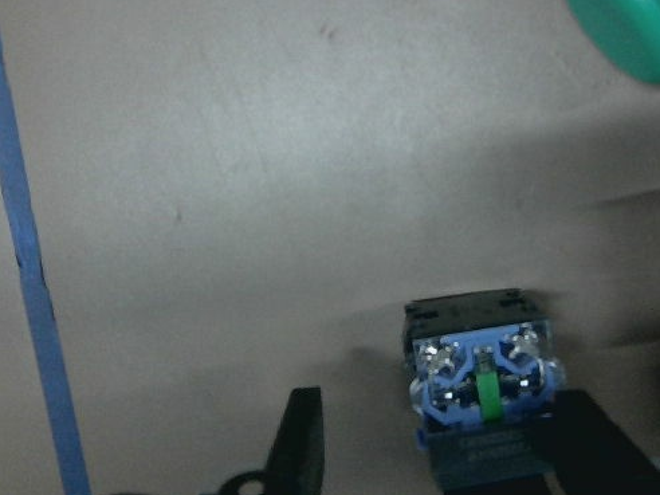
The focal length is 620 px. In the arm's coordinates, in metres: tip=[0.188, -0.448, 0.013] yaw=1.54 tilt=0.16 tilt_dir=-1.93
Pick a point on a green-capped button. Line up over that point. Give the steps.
Green-capped button: pixel (621, 0)
Where the gripper would land: (437, 417)
Offset right in the image: about 0.041 m
Offset up in the image: about 0.098 m
Image right, in the arm's axes = (cos(yaw), sin(yaw)) = (cos(1.54), sin(1.54)) = (0.031, 1.000)
Image up, in the arm's axes = (-sin(yaw), cos(yaw)) = (-1.000, 0.031)
Move = offset right * image right + offset up * image up = 0.041 * (0.031, 1.000) + 0.098 * (-1.000, 0.031) = (-0.097, 0.044) m
Goal = tip + move = (0.188, -0.448) + (-0.097, 0.044) = (0.091, -0.404) m
Length of the move = sqrt((-0.097)^2 + 0.044^2) = 0.107 m
Already lined up (within 0.02 m)? 0.107 >= 0.02, so no
